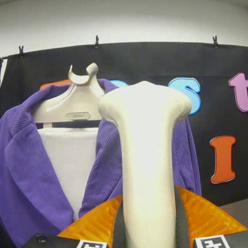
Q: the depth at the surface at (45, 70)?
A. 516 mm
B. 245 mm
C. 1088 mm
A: C
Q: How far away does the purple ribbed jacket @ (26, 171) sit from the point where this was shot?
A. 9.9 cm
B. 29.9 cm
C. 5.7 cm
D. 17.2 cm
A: B
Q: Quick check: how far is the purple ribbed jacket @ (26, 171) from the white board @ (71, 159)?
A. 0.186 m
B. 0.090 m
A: B
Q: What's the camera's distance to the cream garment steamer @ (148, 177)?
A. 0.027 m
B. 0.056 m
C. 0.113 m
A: C
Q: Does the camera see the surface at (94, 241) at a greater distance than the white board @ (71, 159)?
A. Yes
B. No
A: B
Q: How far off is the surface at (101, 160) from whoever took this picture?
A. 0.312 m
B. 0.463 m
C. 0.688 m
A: A
